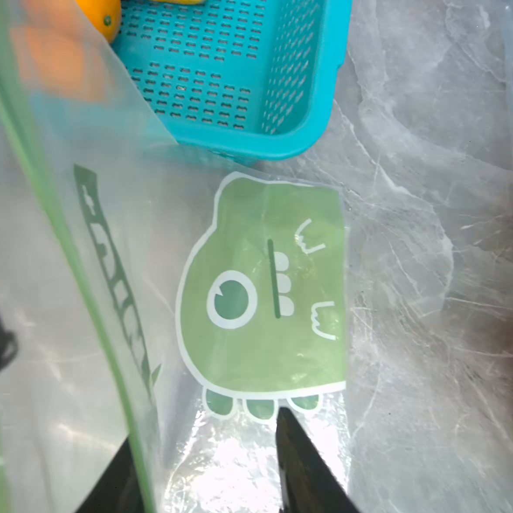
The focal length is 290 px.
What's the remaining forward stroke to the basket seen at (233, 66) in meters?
0.270
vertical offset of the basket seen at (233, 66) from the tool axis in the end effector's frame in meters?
up by 0.114
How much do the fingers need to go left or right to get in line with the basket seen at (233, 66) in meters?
right by 0.013
